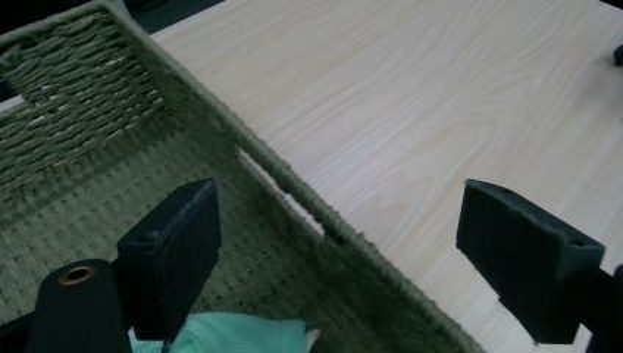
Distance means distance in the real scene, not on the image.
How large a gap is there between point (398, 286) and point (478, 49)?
0.368 metres

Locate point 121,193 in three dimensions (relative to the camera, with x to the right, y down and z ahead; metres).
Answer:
(-0.165, 0.014, 0.275)

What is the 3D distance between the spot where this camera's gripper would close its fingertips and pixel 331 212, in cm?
3.0

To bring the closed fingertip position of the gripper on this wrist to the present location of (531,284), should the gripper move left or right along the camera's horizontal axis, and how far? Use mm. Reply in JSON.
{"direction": "right", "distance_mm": 39}

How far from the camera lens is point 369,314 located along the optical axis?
0.201 metres

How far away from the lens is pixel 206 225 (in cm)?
8.7

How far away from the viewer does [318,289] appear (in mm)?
235

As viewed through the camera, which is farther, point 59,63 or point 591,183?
point 591,183

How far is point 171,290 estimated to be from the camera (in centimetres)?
6.9

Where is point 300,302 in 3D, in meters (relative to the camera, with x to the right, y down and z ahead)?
(-0.008, 0.091, 0.231)

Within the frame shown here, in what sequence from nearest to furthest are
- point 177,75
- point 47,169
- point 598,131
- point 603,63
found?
1. point 177,75
2. point 47,169
3. point 598,131
4. point 603,63

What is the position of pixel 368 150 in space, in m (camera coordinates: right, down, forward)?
(0.054, -0.025, 0.305)

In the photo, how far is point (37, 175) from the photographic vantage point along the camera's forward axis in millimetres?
280

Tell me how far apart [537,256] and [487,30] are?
434 millimetres

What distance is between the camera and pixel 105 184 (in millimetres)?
279

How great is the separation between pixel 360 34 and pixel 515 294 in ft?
1.262

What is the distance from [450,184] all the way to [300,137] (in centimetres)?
14.6

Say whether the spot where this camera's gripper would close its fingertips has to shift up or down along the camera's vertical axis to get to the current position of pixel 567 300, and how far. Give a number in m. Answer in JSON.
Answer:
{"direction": "down", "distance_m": 0.018}

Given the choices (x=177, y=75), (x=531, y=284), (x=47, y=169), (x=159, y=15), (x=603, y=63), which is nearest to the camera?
(x=531, y=284)

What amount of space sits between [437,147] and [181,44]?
321 mm

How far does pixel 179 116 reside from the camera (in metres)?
0.292

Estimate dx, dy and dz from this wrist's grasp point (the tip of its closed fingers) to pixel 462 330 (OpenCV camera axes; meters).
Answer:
(0.046, 0.050, 0.004)

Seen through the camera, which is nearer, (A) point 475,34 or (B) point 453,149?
(B) point 453,149

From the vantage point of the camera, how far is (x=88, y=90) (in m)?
0.263

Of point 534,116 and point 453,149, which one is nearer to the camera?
point 453,149

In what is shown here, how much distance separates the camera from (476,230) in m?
0.088

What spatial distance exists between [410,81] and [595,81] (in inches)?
8.32
